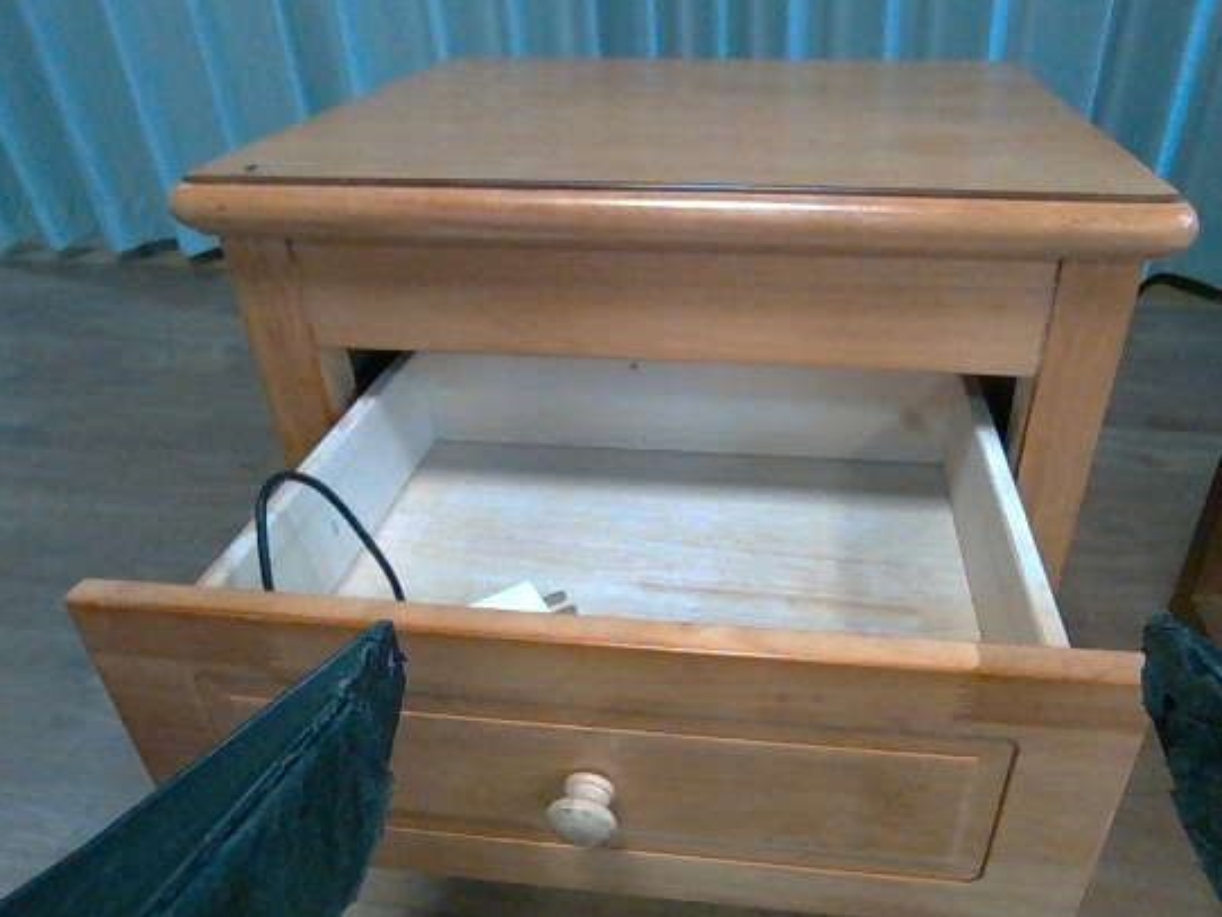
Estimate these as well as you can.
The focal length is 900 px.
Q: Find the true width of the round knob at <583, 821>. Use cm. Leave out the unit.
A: 2.1
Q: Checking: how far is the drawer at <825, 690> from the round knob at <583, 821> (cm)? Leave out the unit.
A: 9.7
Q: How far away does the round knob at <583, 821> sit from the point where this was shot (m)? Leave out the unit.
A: 0.308
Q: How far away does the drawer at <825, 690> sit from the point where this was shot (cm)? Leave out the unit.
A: 28.8
